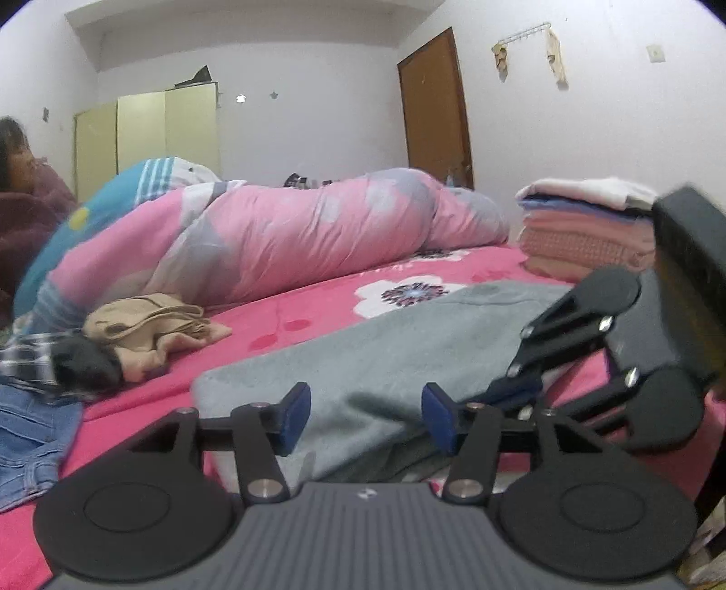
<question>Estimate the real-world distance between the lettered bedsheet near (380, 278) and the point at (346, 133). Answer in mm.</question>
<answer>lettered bedsheet not found</answer>
<question>whether the point at (154, 116) is farther from the viewer than the grey garment near (408, 344)</question>
<answer>yep</answer>
<question>Give me the depth of the beige garment near (149, 327). Answer in mm.</question>
<answer>410 millimeters</answer>
<question>At which pixel can you see a pink flowered bedsheet, and how far away, in mm?</question>
<answer>(295, 322), 537 millimeters</answer>
